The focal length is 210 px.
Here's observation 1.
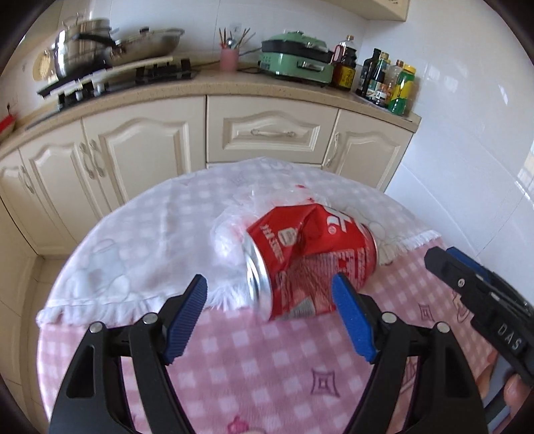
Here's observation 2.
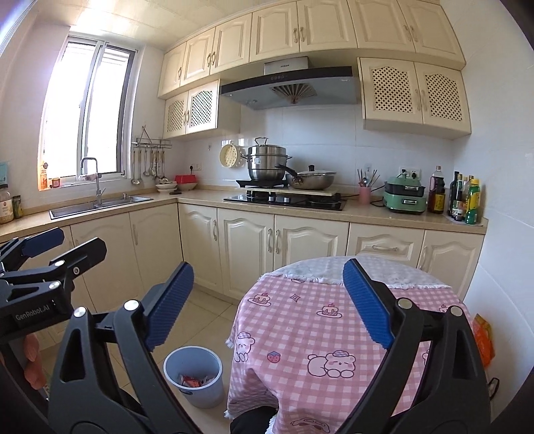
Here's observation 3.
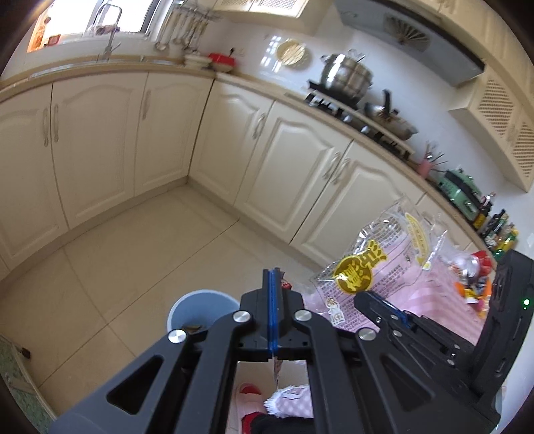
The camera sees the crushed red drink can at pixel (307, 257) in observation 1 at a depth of 12.9 centimetres.
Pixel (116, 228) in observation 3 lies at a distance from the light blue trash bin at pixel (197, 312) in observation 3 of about 66.4 centimetres.
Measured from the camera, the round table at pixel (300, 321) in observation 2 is 36.8 centimetres away.
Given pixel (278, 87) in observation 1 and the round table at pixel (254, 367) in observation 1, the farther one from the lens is pixel (278, 87) in observation 1.
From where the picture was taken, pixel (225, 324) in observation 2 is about 120.1 centimetres away.
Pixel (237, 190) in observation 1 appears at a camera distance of 25.5 centimetres.
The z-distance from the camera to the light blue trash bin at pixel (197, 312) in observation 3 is 63.0 centimetres.
